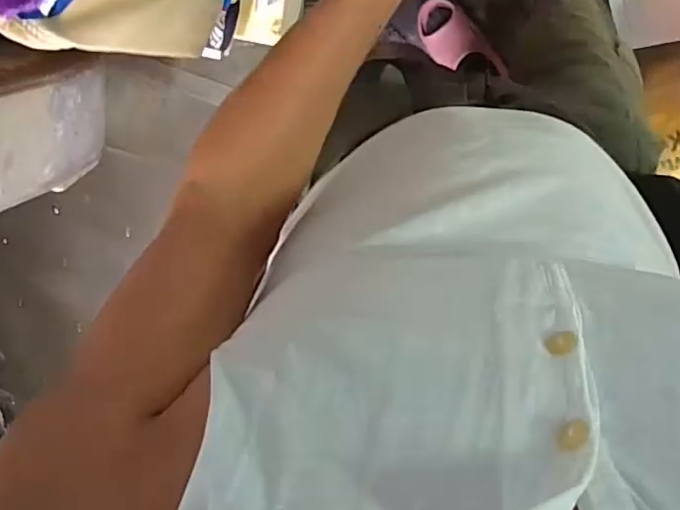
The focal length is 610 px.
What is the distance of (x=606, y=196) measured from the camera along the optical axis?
37.3cm

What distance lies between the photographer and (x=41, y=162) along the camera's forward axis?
43.2 cm

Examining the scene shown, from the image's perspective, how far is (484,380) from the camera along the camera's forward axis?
0.691 ft

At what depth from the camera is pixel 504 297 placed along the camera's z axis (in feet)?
0.81

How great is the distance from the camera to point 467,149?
1.265 ft

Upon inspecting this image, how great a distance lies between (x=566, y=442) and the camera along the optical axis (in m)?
0.19
